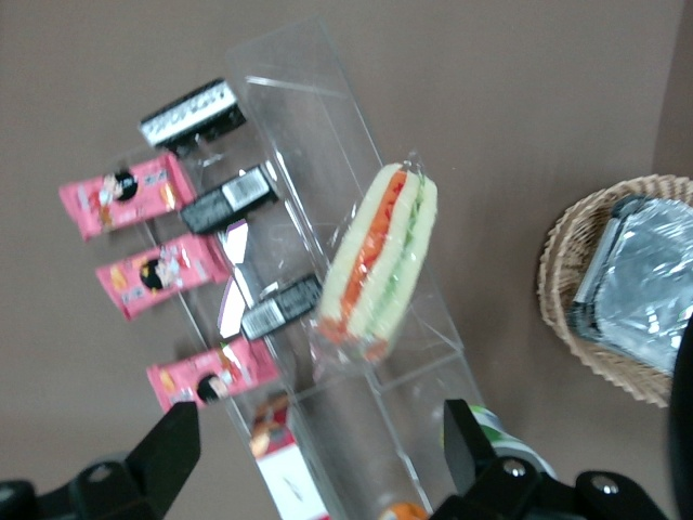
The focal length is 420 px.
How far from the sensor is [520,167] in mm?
485

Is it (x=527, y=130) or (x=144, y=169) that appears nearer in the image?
(x=144, y=169)

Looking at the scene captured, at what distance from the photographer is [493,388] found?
50.3 centimetres

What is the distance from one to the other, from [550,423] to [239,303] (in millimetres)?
404

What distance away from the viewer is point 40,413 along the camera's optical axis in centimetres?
46.9

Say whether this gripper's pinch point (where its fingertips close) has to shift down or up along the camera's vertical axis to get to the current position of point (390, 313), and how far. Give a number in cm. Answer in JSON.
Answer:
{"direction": "up", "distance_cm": 2.3}

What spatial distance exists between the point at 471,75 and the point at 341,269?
341 millimetres

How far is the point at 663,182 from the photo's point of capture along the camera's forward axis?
0.434 metres

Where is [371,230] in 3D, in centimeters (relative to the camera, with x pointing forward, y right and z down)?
(27.2, 1.3, -2.0)

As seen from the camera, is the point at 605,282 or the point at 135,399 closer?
the point at 605,282

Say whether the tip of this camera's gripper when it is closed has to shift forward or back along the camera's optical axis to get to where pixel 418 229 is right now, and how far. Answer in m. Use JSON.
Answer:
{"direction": "forward", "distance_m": 0.122}

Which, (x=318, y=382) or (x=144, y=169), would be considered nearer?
(x=144, y=169)

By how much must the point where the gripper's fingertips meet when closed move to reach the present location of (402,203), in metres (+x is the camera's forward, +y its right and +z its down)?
(0.134, 0.045, -0.093)

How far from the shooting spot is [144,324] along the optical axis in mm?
468

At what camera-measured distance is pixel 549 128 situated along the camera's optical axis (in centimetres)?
48.4

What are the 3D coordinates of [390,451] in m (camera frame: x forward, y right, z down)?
(0.496, 0.047, 0.228)

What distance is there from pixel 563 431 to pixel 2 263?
682 millimetres

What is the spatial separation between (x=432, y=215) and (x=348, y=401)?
28.6 centimetres

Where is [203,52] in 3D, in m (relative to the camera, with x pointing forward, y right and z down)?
(0.450, -0.161, -0.226)

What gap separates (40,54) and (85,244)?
0.205 meters

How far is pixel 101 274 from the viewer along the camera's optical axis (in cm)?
39.9

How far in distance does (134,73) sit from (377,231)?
1.170 ft

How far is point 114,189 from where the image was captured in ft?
1.284

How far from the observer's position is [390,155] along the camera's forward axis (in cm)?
47.3

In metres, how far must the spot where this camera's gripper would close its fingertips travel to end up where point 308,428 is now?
0.349

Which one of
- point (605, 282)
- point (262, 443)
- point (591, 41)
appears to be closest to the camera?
point (262, 443)

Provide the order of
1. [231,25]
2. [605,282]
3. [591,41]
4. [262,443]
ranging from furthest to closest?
[591,41]
[231,25]
[605,282]
[262,443]
